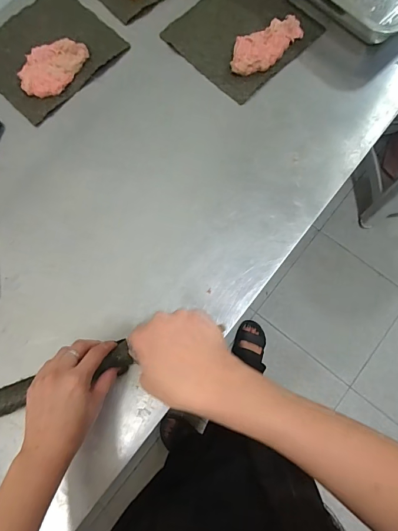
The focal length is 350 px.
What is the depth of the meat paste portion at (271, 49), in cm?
51.9
